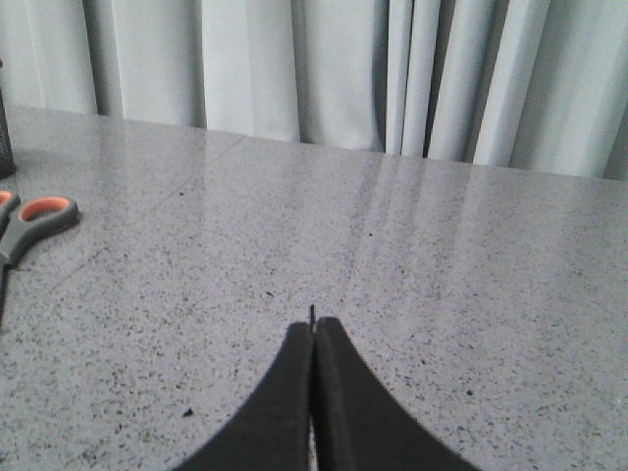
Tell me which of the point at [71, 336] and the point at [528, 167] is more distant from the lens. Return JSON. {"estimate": "point at [528, 167]"}
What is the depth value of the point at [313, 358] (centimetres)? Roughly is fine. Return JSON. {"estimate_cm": 9}
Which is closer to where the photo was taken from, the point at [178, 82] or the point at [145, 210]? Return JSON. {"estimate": "point at [145, 210]"}
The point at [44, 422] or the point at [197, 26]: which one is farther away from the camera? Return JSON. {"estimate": "point at [197, 26]"}
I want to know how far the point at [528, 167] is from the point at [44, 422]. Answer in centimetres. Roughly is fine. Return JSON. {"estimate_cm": 60}
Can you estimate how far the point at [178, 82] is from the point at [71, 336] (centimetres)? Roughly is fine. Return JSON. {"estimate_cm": 48}
